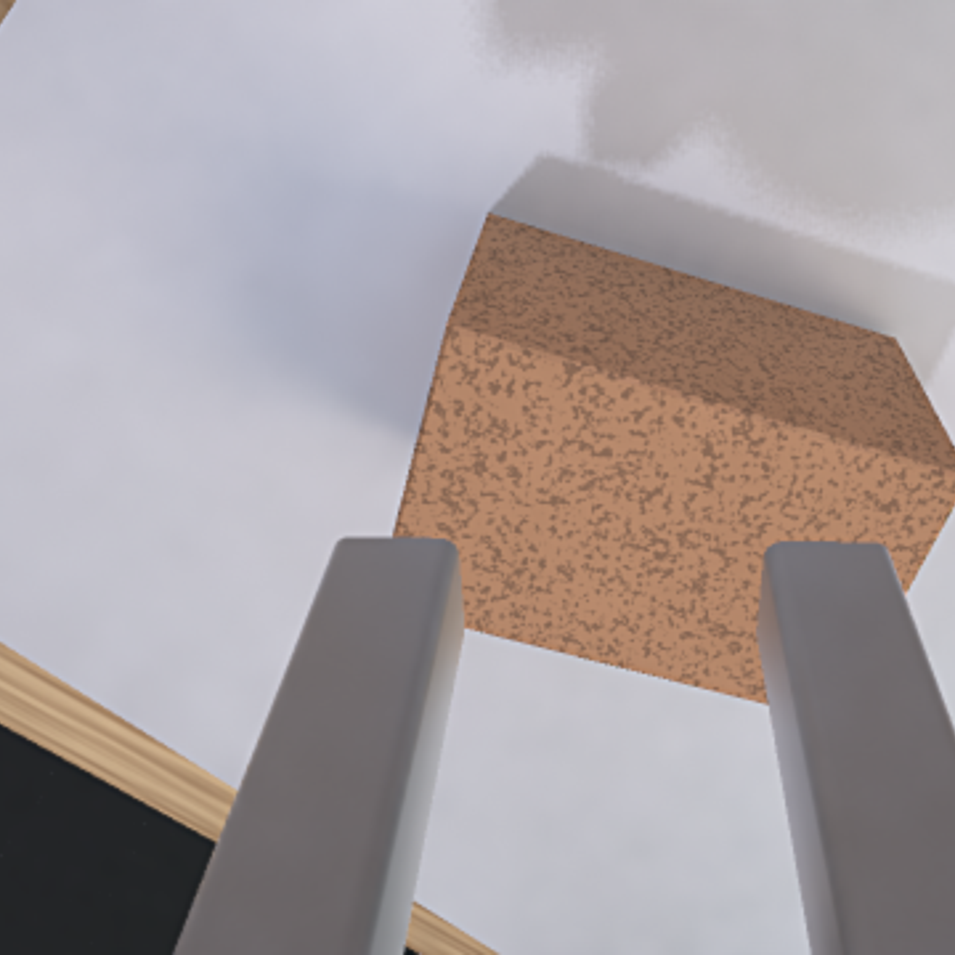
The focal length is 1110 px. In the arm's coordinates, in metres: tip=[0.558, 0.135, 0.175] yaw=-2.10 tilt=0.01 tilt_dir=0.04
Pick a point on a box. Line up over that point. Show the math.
Box: at (656, 454)
Going straight down, the gripper lands at: (617, 249)
Error right in the picture ≈ 0.006 m
Error up in the picture ≈ -0.015 m
Picture right, in the arm's axes = (cos(yaw), sin(yaw)) = (cos(-2.10), sin(-2.10)) = (-0.505, -0.863)
Picture up, in the arm's axes = (-sin(yaw), cos(yaw)) = (0.863, -0.505)
Move = error right × picture right + error up × picture up = 0.006 × (-0.505, -0.863) + (-0.015) × (0.863, -0.505) = (-0.016, 0.002) m
New position = tip + move = (0.558, 0.135) + (-0.016, 0.002) = (0.542, 0.137) m
Length of the move = √((-0.016)² + 0.002²) = 0.016 m
Lined up before the move (within 0.02 m)? 0.016 < 0.02, so yes
